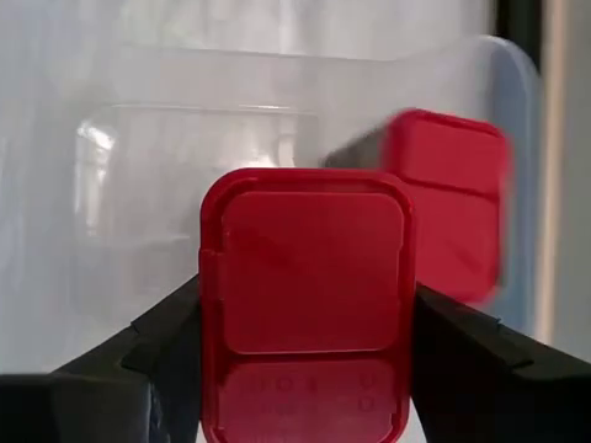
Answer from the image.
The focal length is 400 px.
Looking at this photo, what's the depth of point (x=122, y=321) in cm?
The estimated depth of point (x=122, y=321) from the camera is 20.0 cm.
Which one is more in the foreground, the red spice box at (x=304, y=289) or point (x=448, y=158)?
For the red spice box at (x=304, y=289) versus point (x=448, y=158), closer to the camera is the red spice box at (x=304, y=289).
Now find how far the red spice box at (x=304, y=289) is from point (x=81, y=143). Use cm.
Point (x=81, y=143) and the red spice box at (x=304, y=289) are 17.4 cm apart.
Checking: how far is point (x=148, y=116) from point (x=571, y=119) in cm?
The distance separating point (x=148, y=116) and point (x=571, y=119) is roughly 25.5 cm.
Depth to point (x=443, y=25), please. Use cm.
The range from the camera to point (x=443, y=25) is 24.9 cm.
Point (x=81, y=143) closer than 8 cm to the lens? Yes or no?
no
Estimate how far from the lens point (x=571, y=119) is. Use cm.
Measured from the camera, point (x=571, y=119) is 26.0 cm away.
